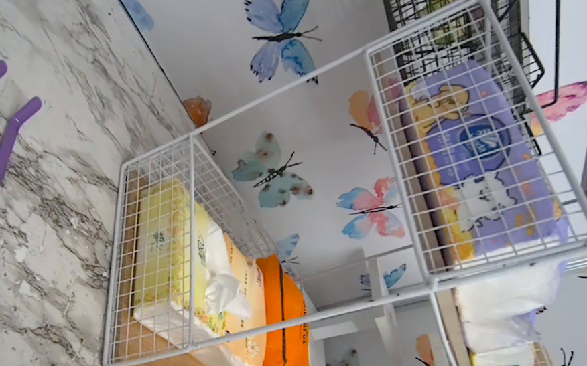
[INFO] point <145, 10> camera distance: 0.581m
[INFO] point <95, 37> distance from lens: 0.458m
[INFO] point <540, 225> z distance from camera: 0.273m
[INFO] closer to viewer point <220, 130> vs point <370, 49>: Point <370, 49>
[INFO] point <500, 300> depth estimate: 0.319m
